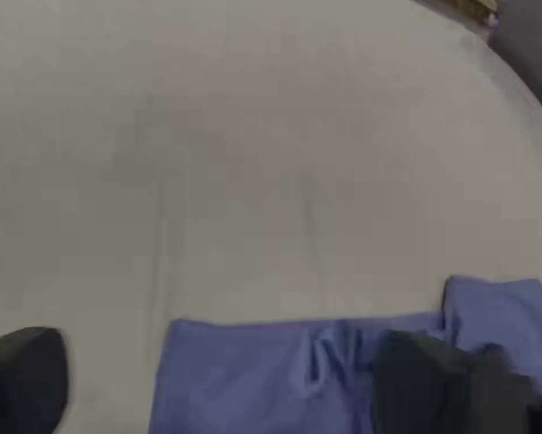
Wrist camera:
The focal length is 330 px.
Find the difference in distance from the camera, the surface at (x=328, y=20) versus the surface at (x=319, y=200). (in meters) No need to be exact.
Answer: ~0.30 metres
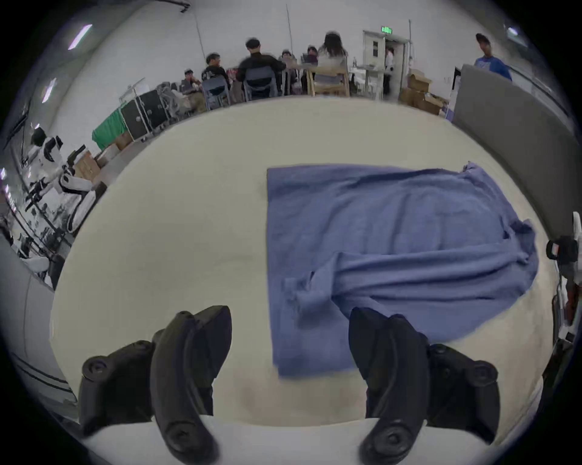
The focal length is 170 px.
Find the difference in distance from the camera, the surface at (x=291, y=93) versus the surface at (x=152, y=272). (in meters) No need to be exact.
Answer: ~2.84 metres
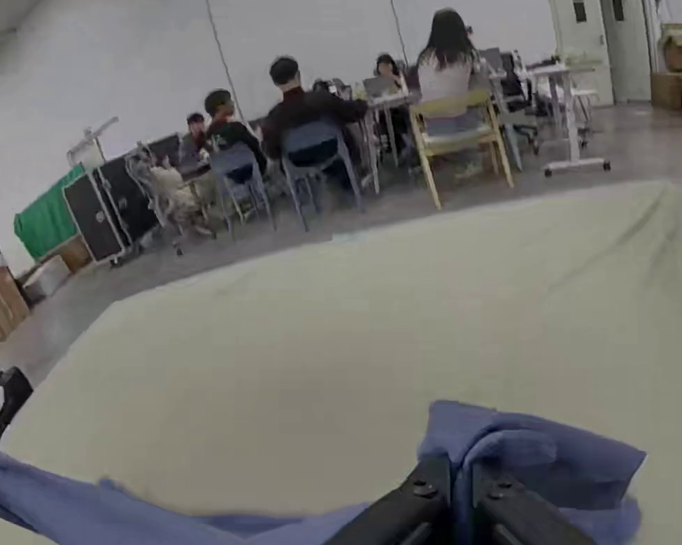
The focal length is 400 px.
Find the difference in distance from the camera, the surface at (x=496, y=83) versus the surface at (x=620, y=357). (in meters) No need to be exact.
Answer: ~2.15 metres
